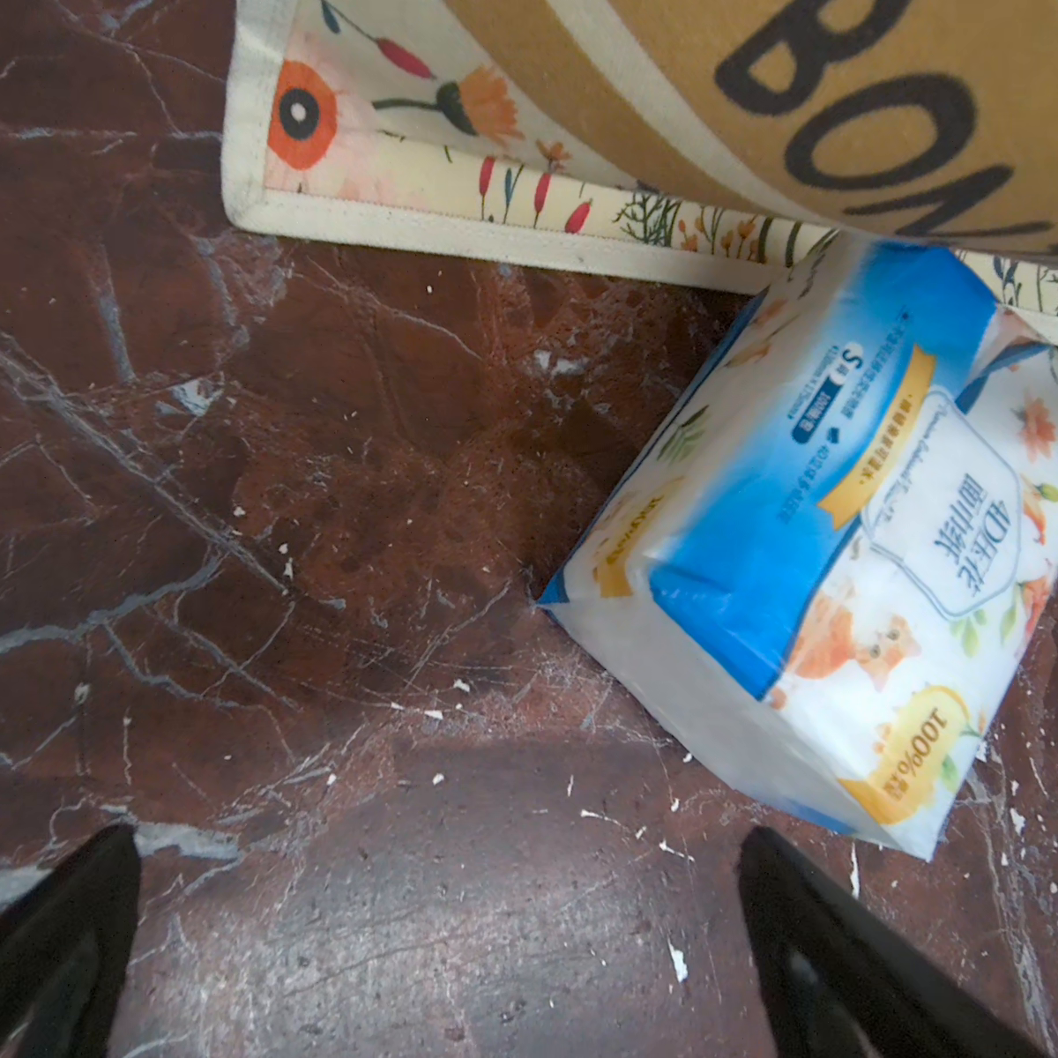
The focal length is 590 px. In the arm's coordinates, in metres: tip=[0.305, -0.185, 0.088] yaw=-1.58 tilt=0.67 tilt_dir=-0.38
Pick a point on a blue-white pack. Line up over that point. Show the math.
Blue-white pack: at (809, 575)
Spot straight below the gripper: (368, 757)
Error right in the picture ~ 0.084 m
Error up in the picture ~ 0.045 m
Picture right, in the arm's axes = (cos(yaw), sin(yaw)) = (cos(-1.58), sin(-1.58)) = (-0.009, -1.000)
Picture up, in the arm's axes = (-sin(yaw), cos(yaw)) = (1.000, -0.009)
Move = error right * picture right + error up * picture up = 0.084 * (-0.009, -1.000) + 0.045 * (1.000, -0.009) = (0.044, -0.084) m
New position = tip + move = (0.305, -0.185) + (0.044, -0.084) = (0.349, -0.269) m
Distance to move = sqrt(0.044**2 + (-0.084)**2) = 0.095 m
Lined up already (within 0.02 m)? 0.095 >= 0.02, so no
